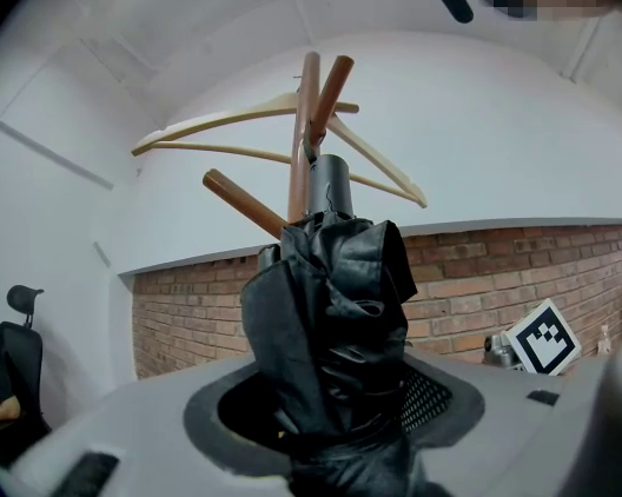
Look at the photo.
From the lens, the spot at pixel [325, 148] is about 58 centimetres away.
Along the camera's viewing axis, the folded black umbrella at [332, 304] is 7 centimetres out.
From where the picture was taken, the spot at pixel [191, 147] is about 19 centimetres away.
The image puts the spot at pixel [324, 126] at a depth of 17 centimetres.
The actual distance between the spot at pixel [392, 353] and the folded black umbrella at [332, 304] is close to 4 centimetres.
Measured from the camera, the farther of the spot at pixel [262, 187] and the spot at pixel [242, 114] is the spot at pixel [262, 187].
